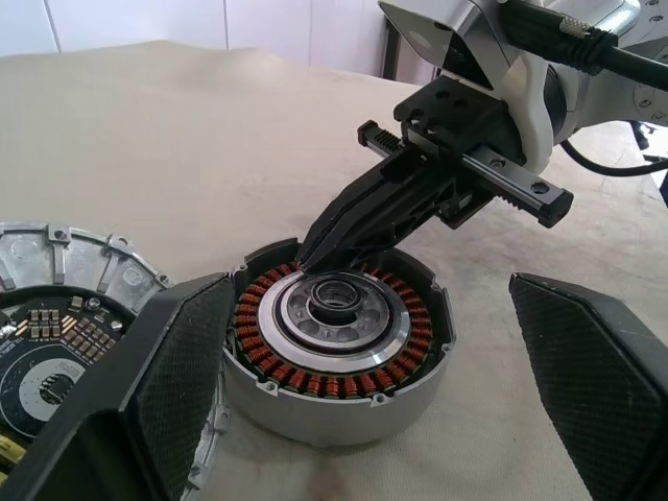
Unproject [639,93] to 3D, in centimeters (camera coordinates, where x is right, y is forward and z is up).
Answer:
(13.9, 18.6, 7.3)

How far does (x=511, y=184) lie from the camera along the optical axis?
0.148 m

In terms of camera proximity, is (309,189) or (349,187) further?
(309,189)

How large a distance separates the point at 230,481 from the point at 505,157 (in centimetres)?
15.7

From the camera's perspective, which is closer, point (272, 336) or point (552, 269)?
point (272, 336)

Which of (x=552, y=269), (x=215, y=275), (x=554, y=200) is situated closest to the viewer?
(x=215, y=275)

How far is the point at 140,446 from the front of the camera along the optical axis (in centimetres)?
5.8

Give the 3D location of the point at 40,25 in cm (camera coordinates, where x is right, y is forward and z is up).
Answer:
(-38.3, 53.1, 29.7)

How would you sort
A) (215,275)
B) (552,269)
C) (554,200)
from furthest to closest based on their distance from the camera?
1. (552,269)
2. (554,200)
3. (215,275)

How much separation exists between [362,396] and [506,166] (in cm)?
9.8

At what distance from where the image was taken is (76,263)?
12.7 centimetres

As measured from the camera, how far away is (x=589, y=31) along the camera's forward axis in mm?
113

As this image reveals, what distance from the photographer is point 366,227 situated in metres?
0.165

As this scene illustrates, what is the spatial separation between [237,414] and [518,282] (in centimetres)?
10.6

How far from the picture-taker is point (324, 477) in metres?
0.133

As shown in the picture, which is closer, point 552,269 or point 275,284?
point 275,284

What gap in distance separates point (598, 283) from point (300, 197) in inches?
7.49

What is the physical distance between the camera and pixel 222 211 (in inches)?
10.14

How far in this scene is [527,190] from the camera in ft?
0.476

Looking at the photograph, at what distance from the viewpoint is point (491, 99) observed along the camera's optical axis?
0.160m

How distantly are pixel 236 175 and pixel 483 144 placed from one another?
192mm

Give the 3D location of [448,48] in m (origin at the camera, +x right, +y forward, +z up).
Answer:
(0.041, 0.147, 0.074)

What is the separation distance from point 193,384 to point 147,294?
72mm
